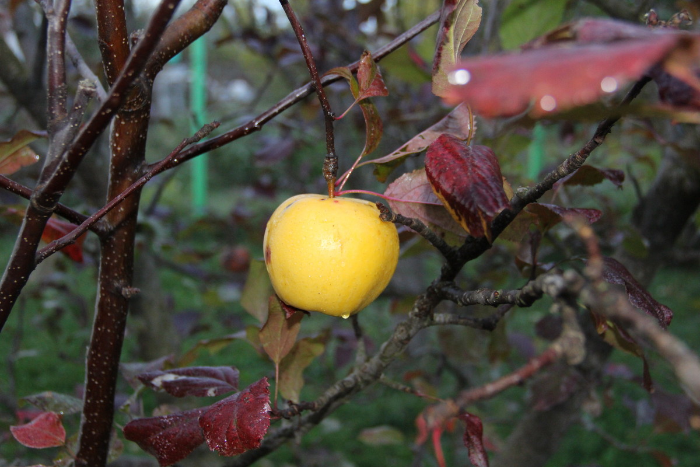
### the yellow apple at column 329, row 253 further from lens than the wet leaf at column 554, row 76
Yes.

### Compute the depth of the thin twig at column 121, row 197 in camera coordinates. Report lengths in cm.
34.1 centimetres.

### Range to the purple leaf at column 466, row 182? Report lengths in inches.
12.5 inches.

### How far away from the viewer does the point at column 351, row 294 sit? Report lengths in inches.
14.8 inches.

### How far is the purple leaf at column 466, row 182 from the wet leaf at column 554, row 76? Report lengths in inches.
4.2 inches.

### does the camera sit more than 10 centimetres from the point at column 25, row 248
Yes.

